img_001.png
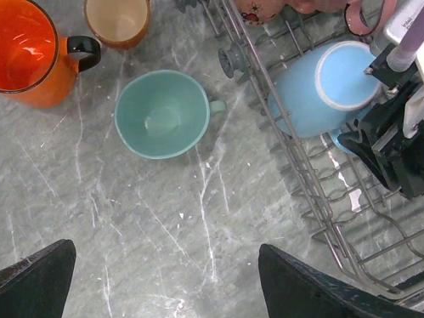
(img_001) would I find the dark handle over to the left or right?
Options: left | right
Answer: left
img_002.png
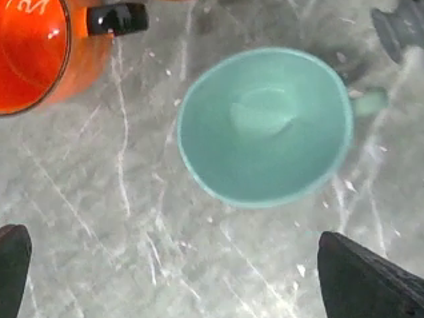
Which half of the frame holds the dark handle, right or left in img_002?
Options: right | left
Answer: left
